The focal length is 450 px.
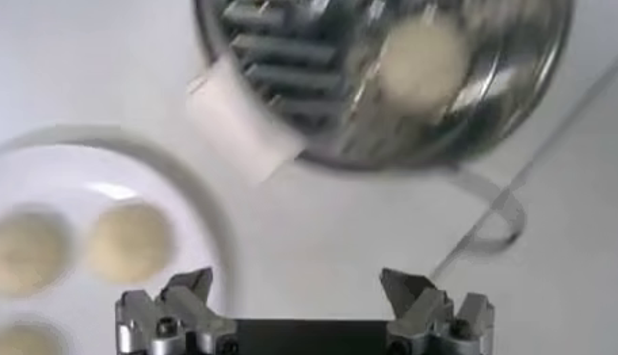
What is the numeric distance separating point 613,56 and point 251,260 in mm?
558

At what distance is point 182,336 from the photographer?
0.14m

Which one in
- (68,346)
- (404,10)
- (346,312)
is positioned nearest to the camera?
(404,10)

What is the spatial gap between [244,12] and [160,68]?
153 mm

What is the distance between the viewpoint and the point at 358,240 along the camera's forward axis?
1.741ft

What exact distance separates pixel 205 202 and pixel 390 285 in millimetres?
310

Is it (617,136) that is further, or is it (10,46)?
(617,136)

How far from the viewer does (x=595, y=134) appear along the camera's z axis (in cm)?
62.0

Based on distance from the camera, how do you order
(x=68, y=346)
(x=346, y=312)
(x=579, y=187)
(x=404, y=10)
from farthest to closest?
(x=579, y=187) → (x=346, y=312) → (x=68, y=346) → (x=404, y=10)

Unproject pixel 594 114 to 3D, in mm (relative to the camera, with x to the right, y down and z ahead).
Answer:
(381, -85, 619)

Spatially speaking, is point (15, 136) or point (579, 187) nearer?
point (15, 136)

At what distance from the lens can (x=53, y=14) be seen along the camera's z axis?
0.44m

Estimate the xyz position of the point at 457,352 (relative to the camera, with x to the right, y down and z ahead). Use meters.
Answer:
(0.049, 0.058, 0.151)

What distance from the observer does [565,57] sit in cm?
61.2

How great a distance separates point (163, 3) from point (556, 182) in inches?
21.17

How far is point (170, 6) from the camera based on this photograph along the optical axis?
1.544ft

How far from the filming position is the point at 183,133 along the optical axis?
47.2 centimetres

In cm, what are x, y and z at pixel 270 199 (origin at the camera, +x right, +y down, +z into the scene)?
(-4.5, 2.5, 50.0)

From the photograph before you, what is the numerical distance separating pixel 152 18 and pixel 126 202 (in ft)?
0.66

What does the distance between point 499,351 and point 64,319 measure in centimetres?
51.9

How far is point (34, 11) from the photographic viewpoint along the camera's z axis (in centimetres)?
43.4

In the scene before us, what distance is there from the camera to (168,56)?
18.47 inches

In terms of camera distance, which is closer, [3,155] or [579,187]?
[3,155]
